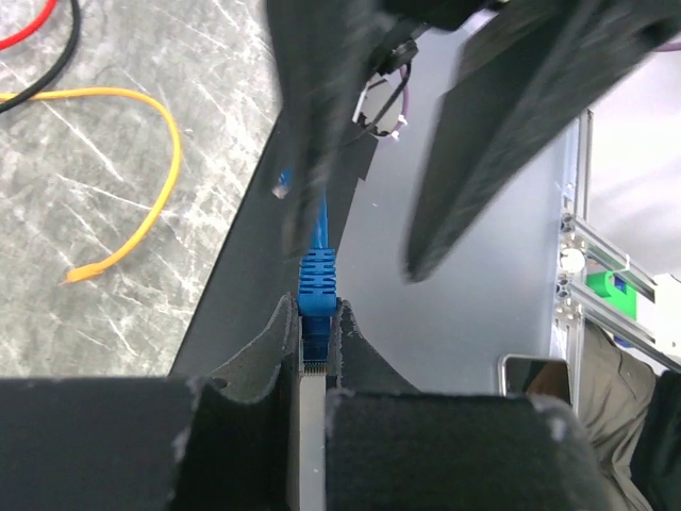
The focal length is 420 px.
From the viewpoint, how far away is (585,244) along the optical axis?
71.5 cm

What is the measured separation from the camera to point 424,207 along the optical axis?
125 millimetres

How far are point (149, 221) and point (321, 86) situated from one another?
1.079ft

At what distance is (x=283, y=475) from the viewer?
0.208 ft

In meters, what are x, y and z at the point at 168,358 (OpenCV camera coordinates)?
(-0.148, 0.087, 0.361)

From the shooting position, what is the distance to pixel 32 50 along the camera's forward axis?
0.36 meters

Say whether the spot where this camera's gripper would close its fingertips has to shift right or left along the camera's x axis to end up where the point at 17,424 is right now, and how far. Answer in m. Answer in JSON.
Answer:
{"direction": "left", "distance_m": 0.019}

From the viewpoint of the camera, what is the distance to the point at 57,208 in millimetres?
341

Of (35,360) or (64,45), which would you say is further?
(64,45)

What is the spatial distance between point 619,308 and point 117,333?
800mm

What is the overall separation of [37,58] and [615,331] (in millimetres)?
882

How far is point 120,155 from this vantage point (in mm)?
375

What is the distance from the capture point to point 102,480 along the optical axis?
0.095 ft

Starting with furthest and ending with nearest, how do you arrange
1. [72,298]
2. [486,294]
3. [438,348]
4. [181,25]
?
[486,294] → [438,348] → [181,25] → [72,298]

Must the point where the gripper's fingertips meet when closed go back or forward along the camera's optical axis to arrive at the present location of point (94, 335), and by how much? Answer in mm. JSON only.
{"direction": "forward", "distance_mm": 187}

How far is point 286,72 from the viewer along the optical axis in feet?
0.29

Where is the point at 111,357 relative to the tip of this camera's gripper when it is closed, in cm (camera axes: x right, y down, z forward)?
(-18.1, 6.4, 19.0)

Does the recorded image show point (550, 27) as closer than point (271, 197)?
Yes

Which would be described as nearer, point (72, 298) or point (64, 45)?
point (72, 298)

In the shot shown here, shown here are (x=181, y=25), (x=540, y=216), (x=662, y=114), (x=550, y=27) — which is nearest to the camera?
(x=550, y=27)

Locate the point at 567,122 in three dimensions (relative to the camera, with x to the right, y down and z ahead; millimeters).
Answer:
(50, -30, 91)

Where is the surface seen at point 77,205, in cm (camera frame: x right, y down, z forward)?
(-22.1, -4.4, 34.9)

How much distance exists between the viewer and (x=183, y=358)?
366 millimetres

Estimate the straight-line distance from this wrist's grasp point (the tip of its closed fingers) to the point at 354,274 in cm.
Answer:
32.5

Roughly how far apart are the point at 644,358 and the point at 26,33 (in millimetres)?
1102

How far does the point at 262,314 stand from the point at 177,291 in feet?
0.27

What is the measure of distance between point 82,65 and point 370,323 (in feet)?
1.24
